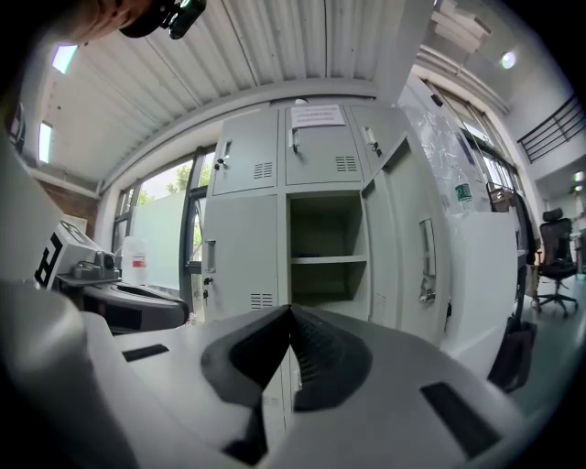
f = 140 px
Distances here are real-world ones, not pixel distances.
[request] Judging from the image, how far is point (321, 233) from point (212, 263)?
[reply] Somewhere around 23.6 inches.
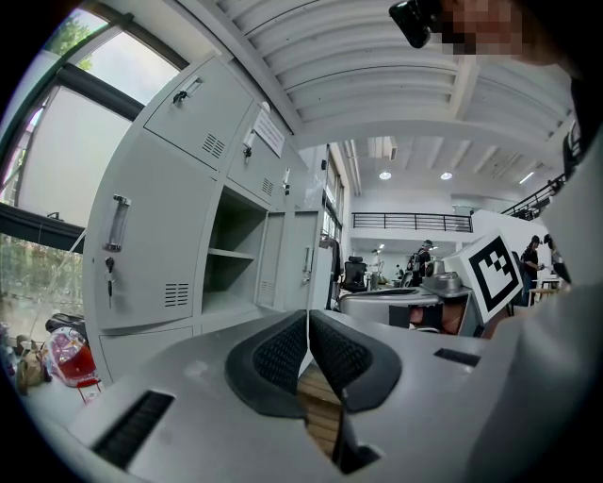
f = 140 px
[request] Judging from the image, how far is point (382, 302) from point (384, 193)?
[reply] Somewhere around 280.3 inches.
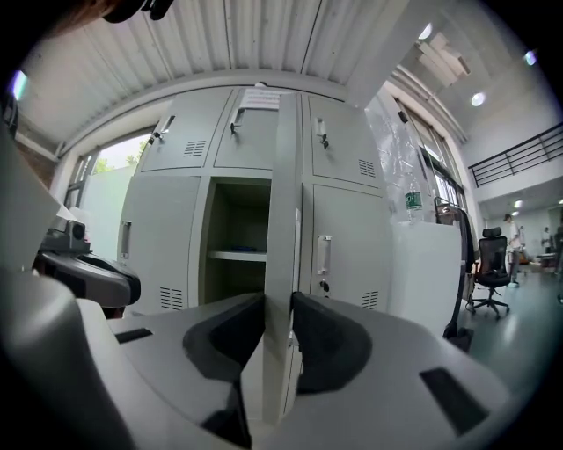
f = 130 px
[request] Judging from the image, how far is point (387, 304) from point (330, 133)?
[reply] Somewhere around 24.9 inches.
